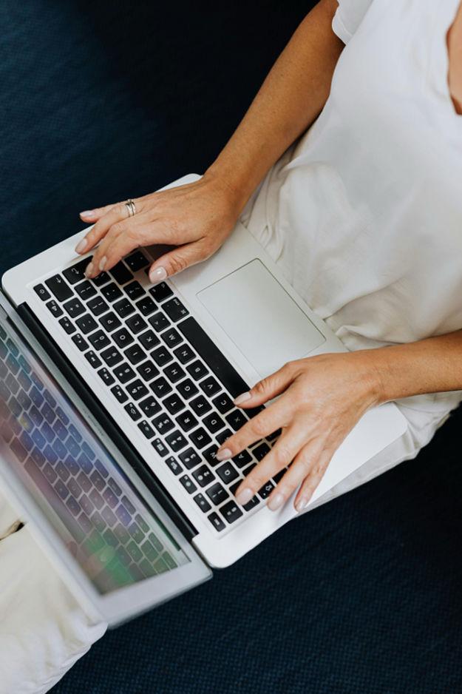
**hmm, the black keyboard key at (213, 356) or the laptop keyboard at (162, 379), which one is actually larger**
laptop keyboard

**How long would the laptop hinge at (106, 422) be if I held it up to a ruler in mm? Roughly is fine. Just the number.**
256

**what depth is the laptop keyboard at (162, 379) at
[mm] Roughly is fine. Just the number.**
989

